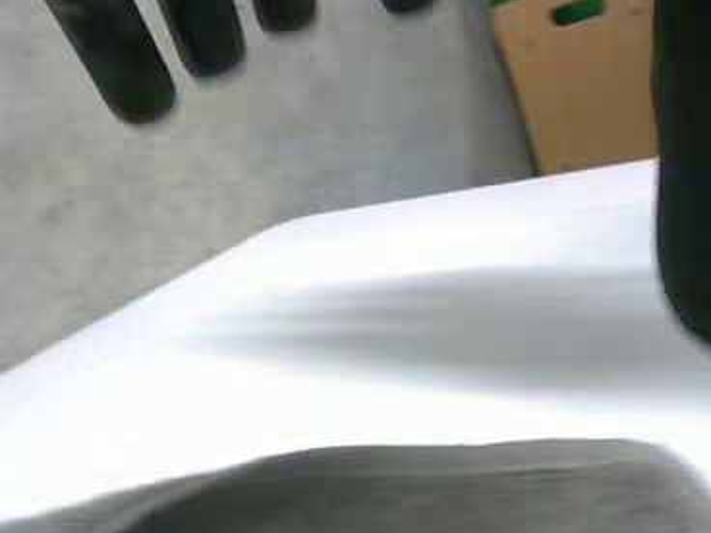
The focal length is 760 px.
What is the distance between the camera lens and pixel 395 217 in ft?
2.295

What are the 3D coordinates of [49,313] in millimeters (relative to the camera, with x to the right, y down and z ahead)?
(-272, 41, 697)

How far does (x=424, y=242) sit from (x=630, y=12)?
693 mm

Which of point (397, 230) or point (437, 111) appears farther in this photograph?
point (437, 111)

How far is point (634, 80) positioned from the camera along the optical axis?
1.103 m

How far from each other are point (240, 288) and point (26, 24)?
1.045ft

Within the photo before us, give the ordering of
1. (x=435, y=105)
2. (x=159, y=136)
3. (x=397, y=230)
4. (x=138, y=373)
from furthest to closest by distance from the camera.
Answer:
(x=435, y=105)
(x=159, y=136)
(x=397, y=230)
(x=138, y=373)

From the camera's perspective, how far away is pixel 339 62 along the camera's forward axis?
38.58 inches

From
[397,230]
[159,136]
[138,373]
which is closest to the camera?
[138,373]

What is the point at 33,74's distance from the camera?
2.293ft

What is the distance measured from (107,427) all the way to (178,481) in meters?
0.112

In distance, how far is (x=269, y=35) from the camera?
0.898 m

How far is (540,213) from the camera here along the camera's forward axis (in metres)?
0.569

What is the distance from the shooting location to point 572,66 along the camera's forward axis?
3.736ft

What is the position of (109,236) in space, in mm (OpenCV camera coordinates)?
(-235, -30, 741)

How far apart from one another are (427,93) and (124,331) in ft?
2.045

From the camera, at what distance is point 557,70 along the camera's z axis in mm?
1152

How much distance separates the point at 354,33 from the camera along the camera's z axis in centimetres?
100.2

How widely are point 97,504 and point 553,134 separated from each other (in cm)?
100.3

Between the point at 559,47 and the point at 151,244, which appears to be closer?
the point at 151,244

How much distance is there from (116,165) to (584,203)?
45.1cm

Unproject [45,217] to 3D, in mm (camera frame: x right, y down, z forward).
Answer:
(-279, -45, 699)

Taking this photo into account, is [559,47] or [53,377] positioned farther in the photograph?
[559,47]
